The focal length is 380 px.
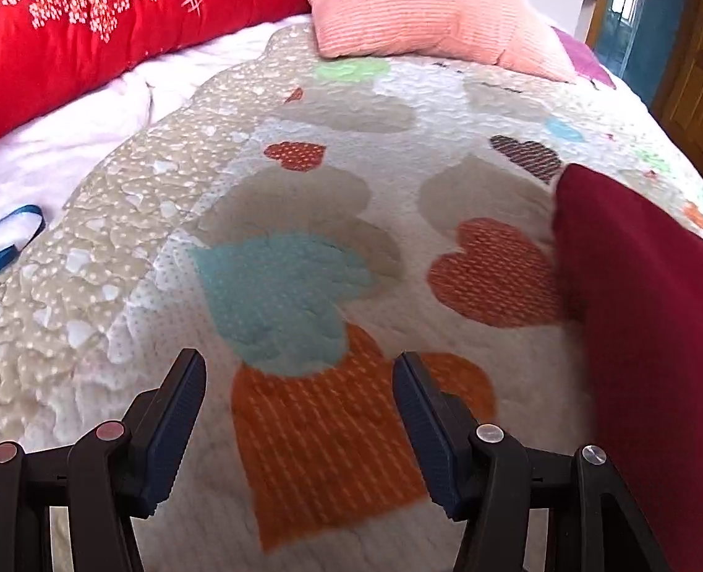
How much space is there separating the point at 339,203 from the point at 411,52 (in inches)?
12.98

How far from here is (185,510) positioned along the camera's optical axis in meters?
0.10

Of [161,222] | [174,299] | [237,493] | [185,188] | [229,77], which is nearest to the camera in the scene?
[237,493]

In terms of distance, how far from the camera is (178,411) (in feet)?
0.28

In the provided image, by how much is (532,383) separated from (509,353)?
1.8 cm

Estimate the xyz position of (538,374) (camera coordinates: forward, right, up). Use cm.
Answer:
(15.6, 8.6, -4.0)

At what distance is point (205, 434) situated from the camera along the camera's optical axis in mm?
118

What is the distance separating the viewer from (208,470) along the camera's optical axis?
109 millimetres

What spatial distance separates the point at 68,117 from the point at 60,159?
88 millimetres

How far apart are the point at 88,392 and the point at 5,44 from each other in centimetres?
31.9

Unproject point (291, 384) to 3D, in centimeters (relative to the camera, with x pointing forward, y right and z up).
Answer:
(13.8, -2.2, -3.7)

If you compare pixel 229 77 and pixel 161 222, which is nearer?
pixel 161 222

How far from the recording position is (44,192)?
179 mm

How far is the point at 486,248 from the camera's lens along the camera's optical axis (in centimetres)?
20.7

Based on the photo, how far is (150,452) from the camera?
0.217ft

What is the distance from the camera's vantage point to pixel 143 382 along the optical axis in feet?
0.41

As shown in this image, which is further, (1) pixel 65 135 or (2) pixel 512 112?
(2) pixel 512 112

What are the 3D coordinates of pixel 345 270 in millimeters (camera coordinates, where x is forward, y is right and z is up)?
(182, -3, 7)

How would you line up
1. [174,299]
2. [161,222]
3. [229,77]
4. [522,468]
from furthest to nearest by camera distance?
1. [229,77]
2. [161,222]
3. [174,299]
4. [522,468]

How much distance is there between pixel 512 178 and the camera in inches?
10.56

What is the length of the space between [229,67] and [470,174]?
264 millimetres

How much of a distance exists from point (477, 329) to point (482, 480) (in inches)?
4.11

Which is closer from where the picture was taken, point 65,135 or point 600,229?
point 600,229
